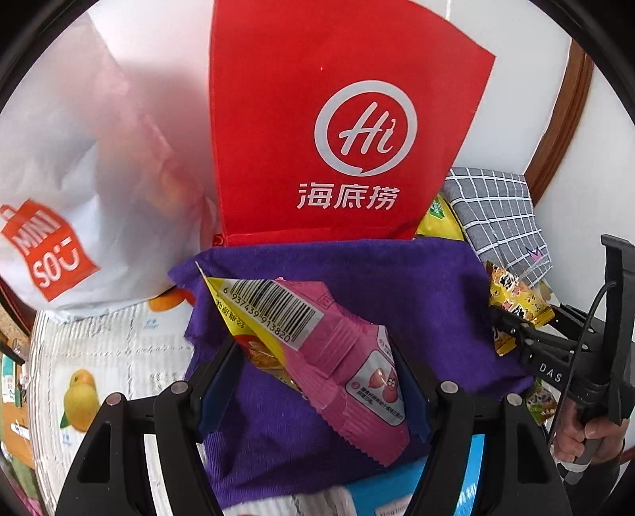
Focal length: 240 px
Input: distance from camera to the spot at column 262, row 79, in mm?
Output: Around 108 millimeters.
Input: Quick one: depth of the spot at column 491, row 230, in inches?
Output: Around 12.0 inches.
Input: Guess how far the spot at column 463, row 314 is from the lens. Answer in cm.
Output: Around 25.4 centimeters.
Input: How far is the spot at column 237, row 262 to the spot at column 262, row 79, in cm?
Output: Around 15.7 centimeters.
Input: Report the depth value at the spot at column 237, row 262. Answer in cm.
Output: Around 21.8 centimeters.
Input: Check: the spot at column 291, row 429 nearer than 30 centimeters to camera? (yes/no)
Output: Yes.
